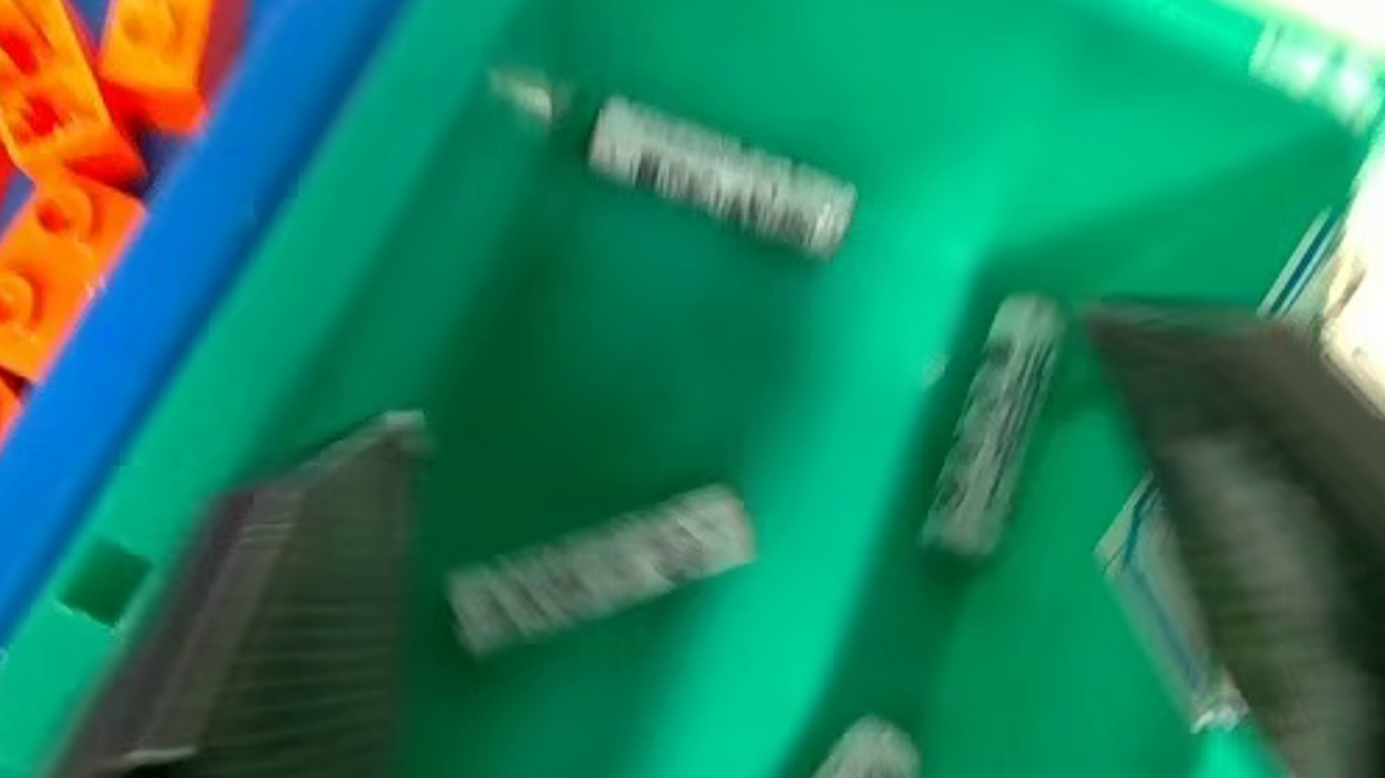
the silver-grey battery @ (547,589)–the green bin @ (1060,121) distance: 11 cm
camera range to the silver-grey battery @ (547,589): 18 cm
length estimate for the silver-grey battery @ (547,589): 5 cm
